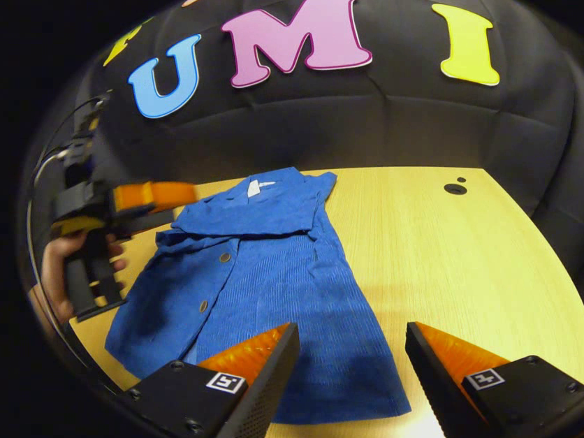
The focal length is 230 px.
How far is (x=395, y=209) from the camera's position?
39.7 centimetres

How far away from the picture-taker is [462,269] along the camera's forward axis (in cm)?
23.5

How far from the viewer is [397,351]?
0.18 m

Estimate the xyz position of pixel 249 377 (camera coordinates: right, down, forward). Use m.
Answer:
(-0.025, 0.079, 0.076)

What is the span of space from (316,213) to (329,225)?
53 millimetres

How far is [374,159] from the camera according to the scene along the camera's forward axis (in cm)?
57.4

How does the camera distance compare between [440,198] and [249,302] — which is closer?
[249,302]

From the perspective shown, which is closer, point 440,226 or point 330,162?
point 440,226

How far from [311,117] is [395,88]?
228 millimetres

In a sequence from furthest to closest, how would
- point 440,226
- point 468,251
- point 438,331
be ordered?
point 440,226 → point 468,251 → point 438,331

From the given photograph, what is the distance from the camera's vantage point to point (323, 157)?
0.61 metres

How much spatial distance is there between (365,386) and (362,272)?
0.18 meters

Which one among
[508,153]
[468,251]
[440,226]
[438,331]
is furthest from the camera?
[508,153]

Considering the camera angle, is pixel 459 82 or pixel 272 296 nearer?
pixel 272 296

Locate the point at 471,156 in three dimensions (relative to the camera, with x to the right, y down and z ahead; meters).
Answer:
(0.492, -0.219, 0.462)

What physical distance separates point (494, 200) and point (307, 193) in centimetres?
42.5

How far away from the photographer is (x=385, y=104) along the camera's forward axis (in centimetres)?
44.6

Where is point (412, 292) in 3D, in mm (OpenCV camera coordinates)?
(147, 104, 235)

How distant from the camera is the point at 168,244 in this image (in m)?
0.43

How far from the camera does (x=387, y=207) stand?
405 millimetres

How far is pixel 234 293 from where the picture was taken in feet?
0.97

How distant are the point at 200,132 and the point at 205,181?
0.22 m

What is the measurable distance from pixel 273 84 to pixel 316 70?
0.12m
